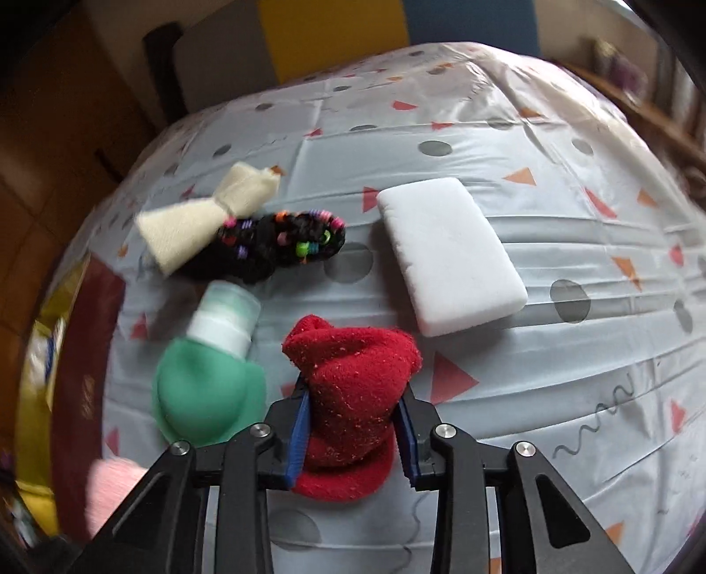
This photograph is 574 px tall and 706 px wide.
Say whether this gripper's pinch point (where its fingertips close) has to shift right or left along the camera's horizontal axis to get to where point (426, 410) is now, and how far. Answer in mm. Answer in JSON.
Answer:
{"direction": "right", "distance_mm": 25}

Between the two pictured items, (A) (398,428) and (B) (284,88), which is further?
(B) (284,88)

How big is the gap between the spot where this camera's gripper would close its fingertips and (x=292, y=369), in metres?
0.033

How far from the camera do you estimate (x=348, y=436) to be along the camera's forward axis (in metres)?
0.093

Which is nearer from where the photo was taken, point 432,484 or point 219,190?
point 432,484

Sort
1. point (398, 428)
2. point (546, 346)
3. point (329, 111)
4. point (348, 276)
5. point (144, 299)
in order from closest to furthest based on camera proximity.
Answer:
point (398, 428), point (546, 346), point (348, 276), point (144, 299), point (329, 111)

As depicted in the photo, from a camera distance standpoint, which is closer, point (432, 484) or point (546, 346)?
point (432, 484)

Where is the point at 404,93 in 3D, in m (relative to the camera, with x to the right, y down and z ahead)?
(0.074, -0.293, 0.280)

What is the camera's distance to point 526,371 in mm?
113

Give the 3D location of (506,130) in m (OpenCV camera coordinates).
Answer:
(0.159, -0.182, 0.200)

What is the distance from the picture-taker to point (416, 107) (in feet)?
0.830

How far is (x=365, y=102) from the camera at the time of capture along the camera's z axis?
0.294 m

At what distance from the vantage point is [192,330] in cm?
11.9

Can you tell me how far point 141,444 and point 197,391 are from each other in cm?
9.3

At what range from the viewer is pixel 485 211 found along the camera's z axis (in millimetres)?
160

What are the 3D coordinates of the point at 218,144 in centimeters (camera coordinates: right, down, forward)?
(-20.4, -25.2, 32.7)

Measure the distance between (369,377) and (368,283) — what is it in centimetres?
7.1

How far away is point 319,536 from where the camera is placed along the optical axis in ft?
0.309

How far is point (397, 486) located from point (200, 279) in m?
0.186

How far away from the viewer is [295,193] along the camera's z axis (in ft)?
0.671

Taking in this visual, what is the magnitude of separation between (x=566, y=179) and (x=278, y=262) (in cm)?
24.5

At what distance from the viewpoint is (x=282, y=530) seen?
0.320ft

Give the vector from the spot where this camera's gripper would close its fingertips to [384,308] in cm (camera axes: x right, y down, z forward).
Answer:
(1.7, -3.6, 1.5)

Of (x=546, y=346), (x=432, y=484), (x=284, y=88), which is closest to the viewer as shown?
(x=432, y=484)

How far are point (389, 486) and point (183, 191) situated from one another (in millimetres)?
363

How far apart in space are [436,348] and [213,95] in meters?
0.966

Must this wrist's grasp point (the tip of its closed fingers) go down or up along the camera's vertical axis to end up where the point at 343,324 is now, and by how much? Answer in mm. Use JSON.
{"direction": "up", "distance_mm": 28}
